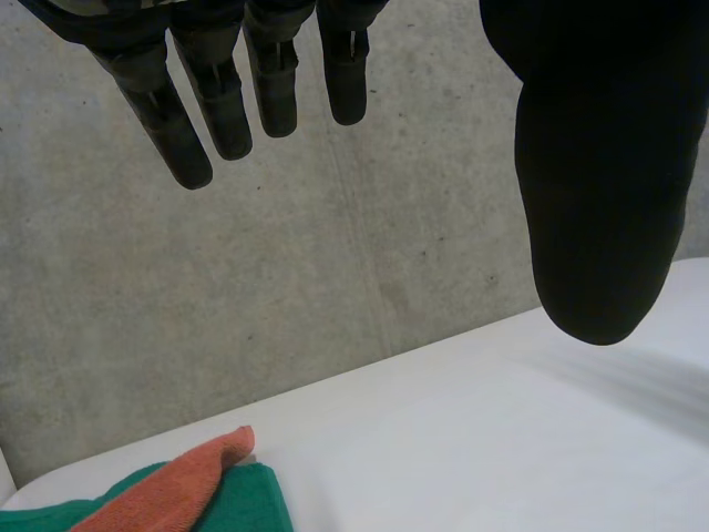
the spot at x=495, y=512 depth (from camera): 32.1 centimeters.
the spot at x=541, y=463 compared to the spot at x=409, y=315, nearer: The spot at x=541, y=463.
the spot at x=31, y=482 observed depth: 59.5 centimeters.
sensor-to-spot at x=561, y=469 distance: 34.9 centimeters.
